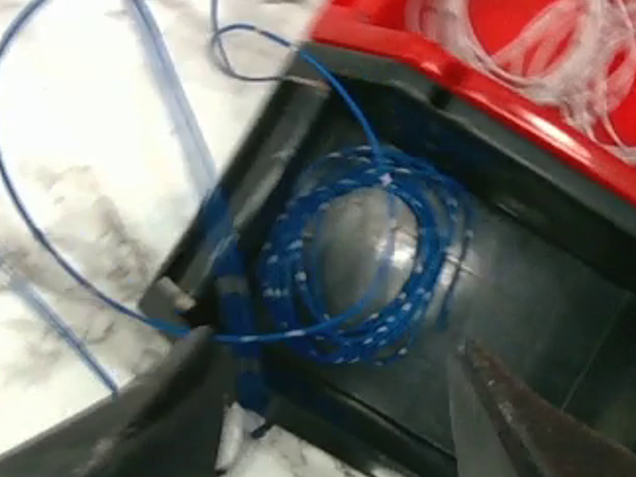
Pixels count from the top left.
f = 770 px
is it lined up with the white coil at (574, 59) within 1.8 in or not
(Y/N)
N
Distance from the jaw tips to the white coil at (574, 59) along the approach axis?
18.8 cm
